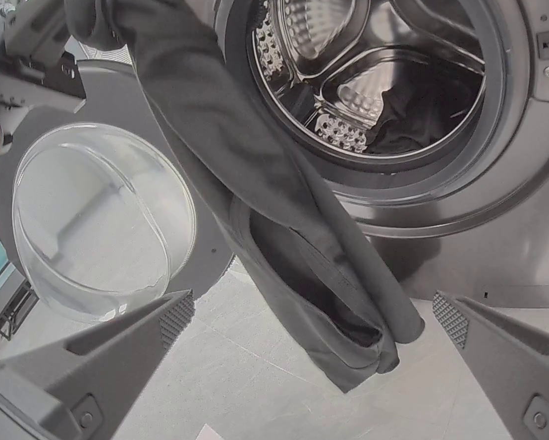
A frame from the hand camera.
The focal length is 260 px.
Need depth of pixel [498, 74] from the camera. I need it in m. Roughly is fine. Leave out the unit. 0.13
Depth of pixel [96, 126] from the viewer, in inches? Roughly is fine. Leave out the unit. 12
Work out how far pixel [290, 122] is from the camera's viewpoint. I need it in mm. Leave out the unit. 387
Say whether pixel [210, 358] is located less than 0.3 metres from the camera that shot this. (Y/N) N.
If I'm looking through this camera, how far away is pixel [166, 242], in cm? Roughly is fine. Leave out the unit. 40
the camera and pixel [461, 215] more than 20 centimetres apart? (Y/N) Y.
